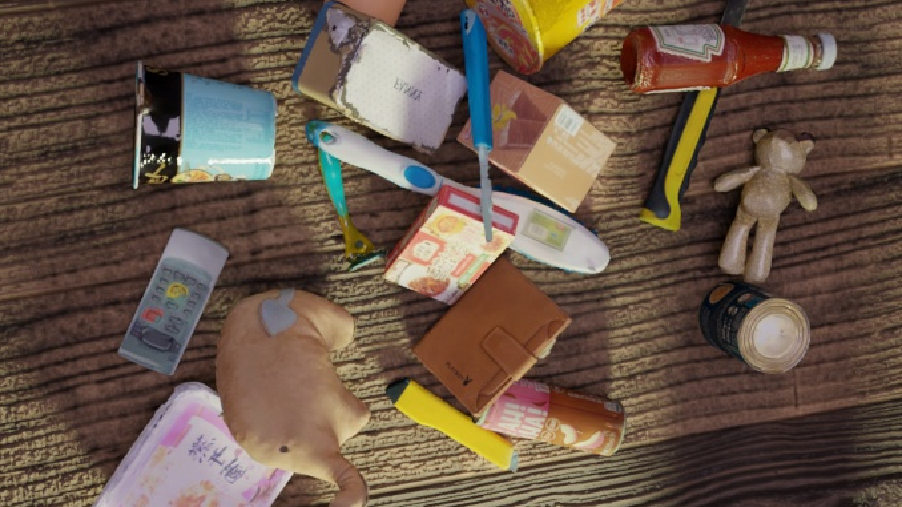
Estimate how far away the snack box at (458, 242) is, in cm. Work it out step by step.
Edge pixels: (494, 200), (424, 296)
Physical size across the view ≈ 10.9 cm
Size in the image = √((494 - 424)² + (296 - 200)²) = 119 px
Focal length ≈ 1220 px
Distance from the camera = focal length · physical size / size in the image = 1220 · 10.9 / 119 = 111.7 cm
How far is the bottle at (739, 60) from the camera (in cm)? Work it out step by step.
Edge pixels: (619, 62), (837, 51)
Physical size across the view ≈ 20.5 cm
Size in the image = √((837 - 619)² + (62 - 51)²) = 218 px
Distance from the camera = focal length · physical size / size in the image = 1220 · 20.5 / 218 = 114.7 cm
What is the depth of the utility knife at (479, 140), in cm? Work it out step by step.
Edge pixels: (469, 9), (491, 240)
Physical size across the view ≈ 20.6 cm
Size in the image = √((491 - 469)² + (240 - 9)²) = 232 px
Distance from the camera = focal length · physical size / size in the image = 1220 · 20.6 / 232 = 108.3 cm
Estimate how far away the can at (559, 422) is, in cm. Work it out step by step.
Edge pixels: (485, 407), (623, 435)
Physical size across the view ≈ 14.0 cm
Size in the image = √((623 - 485)² + (435 - 407)²) = 141 px
Distance from the camera = focal length · physical size / size in the image = 1220 · 14.0 / 141 = 121.1 cm
